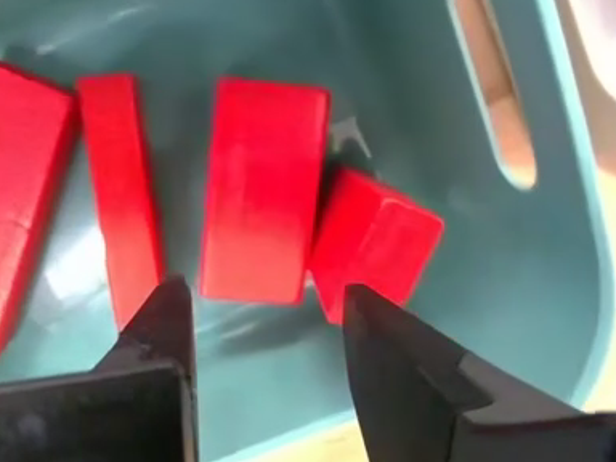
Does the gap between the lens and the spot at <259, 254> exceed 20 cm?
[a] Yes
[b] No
[b]
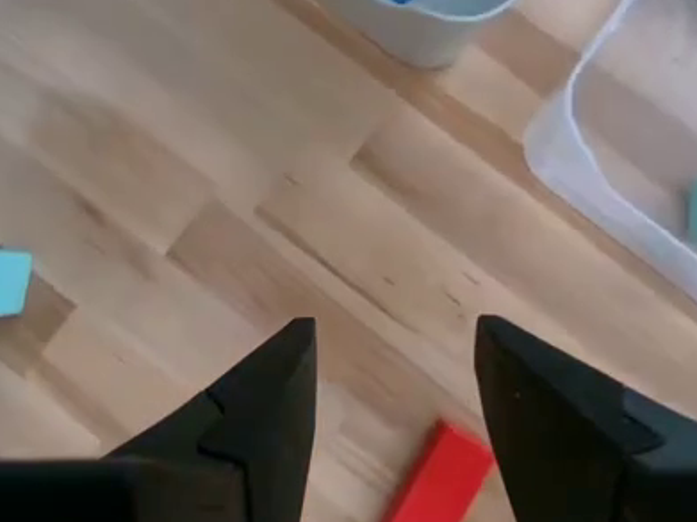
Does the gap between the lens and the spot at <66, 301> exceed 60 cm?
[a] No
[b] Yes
[a]
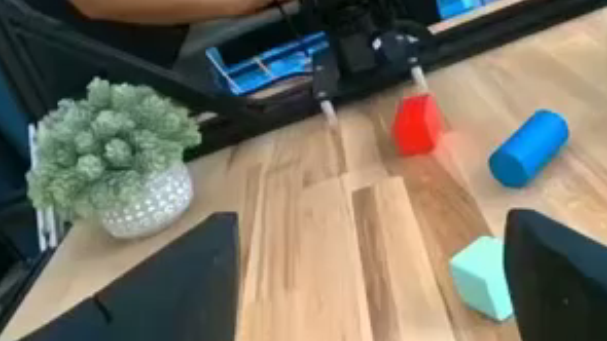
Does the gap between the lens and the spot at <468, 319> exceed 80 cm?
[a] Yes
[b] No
[b]
